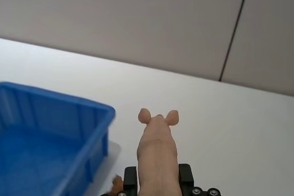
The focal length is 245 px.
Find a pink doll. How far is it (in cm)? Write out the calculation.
Pixel: (157, 149)
Endpoints: (138, 166), (177, 166)
Size in pixels = 177 − 138 = 39 px
Physical size ≈ 2.6 cm
Depth = focal length × physical size ÷ size in pixels = 245 × 2.6 ÷ 39 = 16.3 cm
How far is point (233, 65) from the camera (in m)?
0.526
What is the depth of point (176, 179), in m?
0.156
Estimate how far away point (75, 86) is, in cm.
47.5
